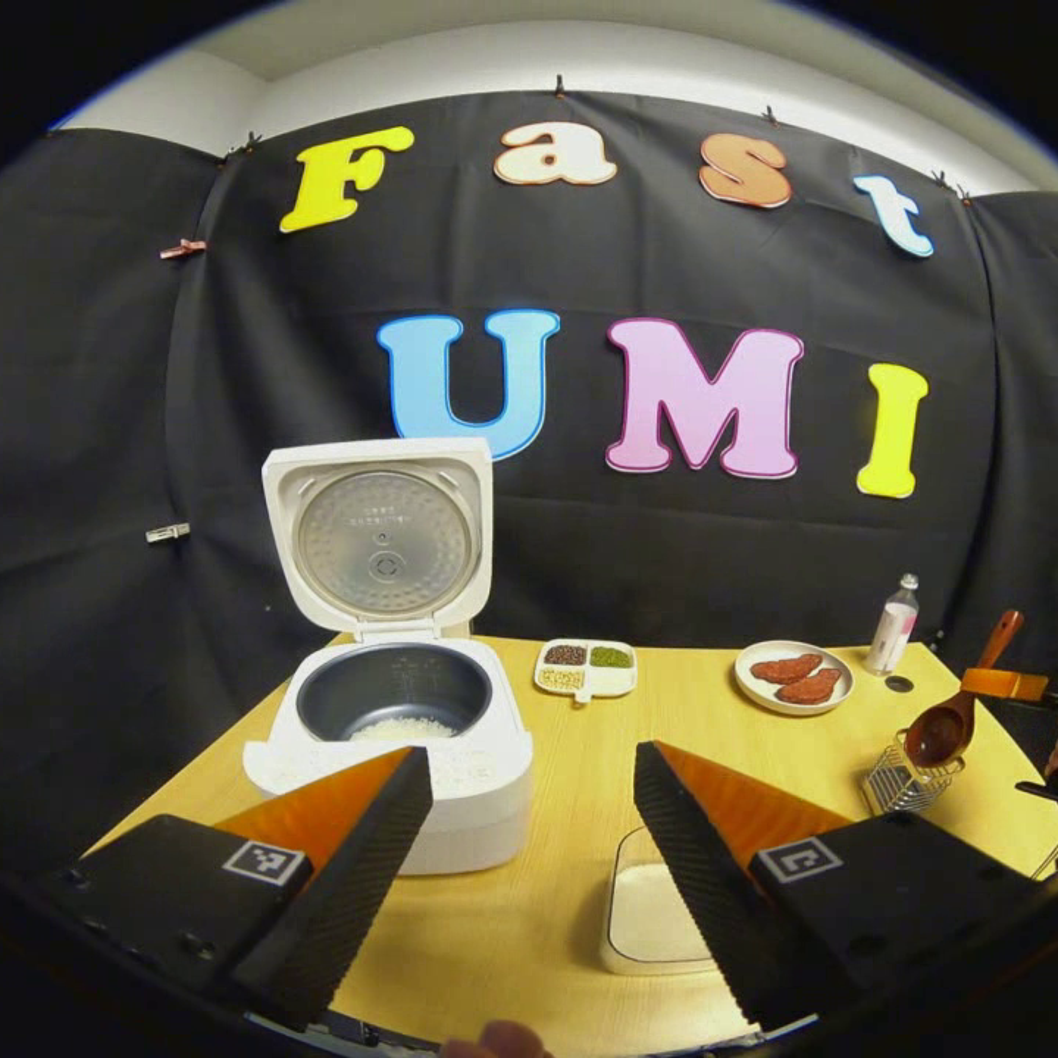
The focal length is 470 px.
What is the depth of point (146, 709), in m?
0.682
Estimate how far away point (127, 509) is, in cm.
67.8
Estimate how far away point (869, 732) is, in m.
0.464
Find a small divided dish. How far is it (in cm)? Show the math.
Location: (582, 666)
Endpoints: (535, 671), (637, 671)
Apparent size = 637 - 535 = 102 px
Real size ~ 15.9 cm
Depth = focal length * real size / apparent size = 470 * 15.9 / 102 = 73.3 cm
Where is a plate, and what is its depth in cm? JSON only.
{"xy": [778, 648], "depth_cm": 70.1}
